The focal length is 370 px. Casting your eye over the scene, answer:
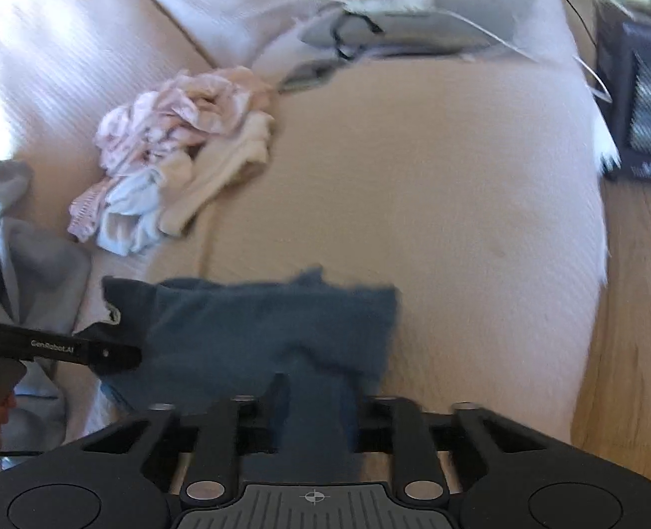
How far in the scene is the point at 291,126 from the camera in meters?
0.442

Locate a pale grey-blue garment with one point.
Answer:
(26, 267)

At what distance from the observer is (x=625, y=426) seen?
1.397ft

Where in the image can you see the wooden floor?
(640, 347)

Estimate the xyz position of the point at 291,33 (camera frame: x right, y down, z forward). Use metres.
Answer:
(-0.072, -0.513, 0.706)

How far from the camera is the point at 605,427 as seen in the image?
441 mm

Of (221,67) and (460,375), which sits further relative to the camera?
(221,67)

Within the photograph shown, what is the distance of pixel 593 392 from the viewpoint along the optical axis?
0.486 meters

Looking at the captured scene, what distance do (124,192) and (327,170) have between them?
24.5 cm

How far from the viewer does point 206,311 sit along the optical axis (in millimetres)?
274

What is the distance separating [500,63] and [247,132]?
0.342m

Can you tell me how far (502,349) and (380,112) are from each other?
29.3cm

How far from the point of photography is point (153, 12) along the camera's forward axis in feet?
1.827

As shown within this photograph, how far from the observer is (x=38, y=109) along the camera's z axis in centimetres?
41.6

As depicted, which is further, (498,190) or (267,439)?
(498,190)

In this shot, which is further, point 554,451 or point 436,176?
point 436,176

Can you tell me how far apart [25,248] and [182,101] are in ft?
0.916

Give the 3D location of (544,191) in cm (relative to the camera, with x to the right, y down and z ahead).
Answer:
(18.6, -6.5, 27.4)

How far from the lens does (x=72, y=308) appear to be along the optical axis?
1.286ft
